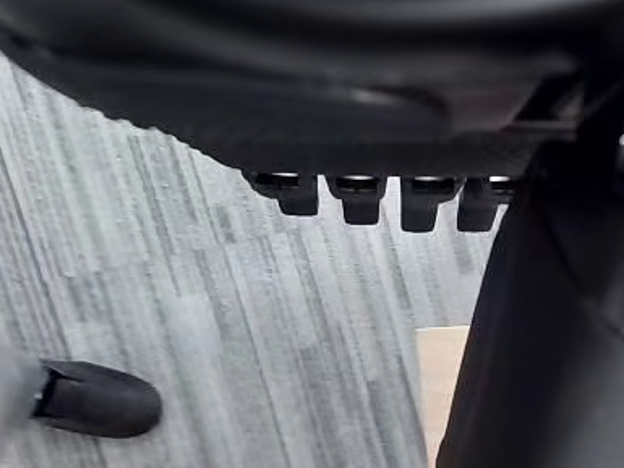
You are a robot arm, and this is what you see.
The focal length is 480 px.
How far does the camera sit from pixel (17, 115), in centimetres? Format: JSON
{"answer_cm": 57.7}

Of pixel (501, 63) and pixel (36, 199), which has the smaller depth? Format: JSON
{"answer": "pixel (501, 63)"}

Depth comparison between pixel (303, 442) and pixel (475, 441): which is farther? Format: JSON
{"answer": "pixel (303, 442)"}

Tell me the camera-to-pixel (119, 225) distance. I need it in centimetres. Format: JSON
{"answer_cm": 58.3}

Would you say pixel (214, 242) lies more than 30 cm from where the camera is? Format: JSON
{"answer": true}

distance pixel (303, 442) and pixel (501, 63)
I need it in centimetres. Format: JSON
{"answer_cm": 61.1}

